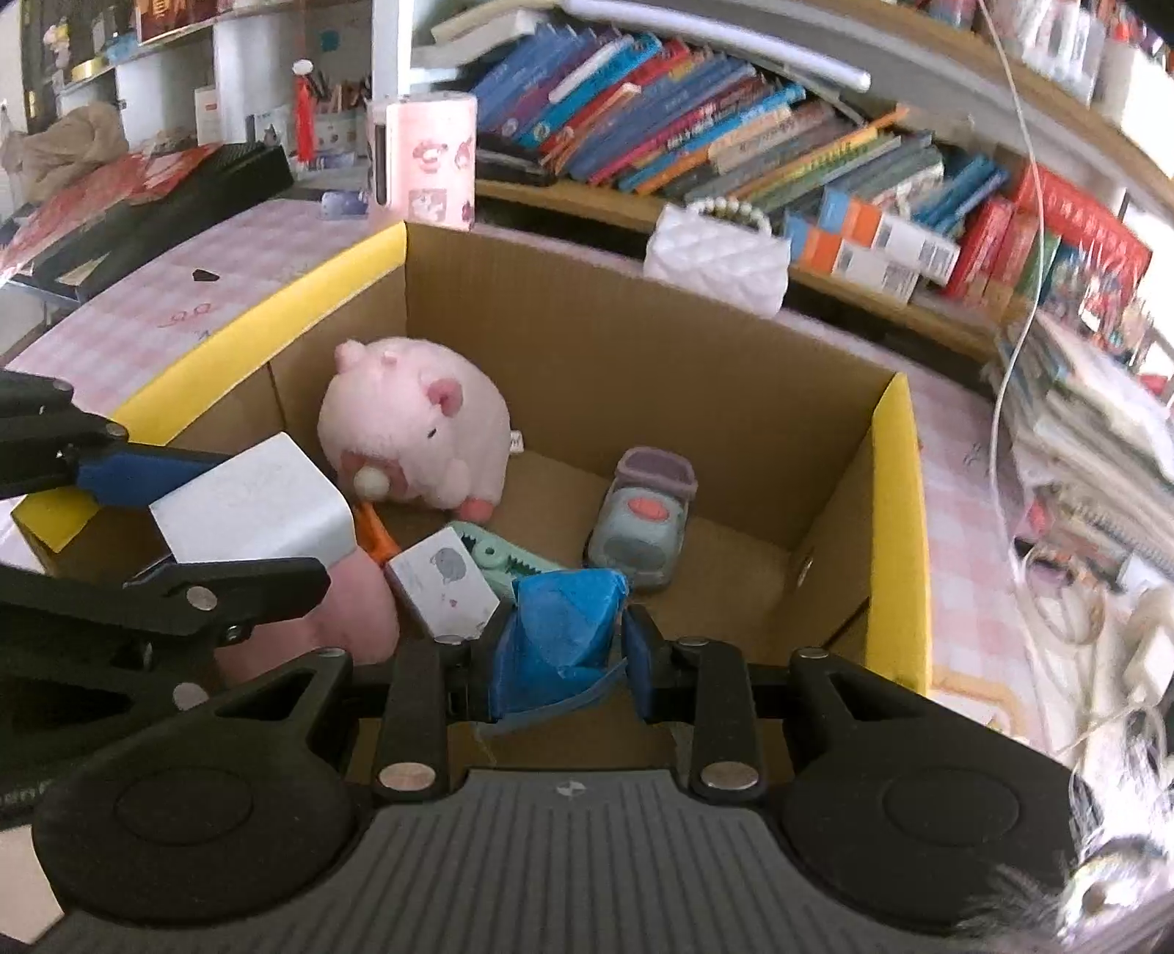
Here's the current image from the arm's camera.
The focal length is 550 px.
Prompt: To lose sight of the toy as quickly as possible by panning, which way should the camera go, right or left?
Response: Right

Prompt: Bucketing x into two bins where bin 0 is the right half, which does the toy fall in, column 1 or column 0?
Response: Column 1

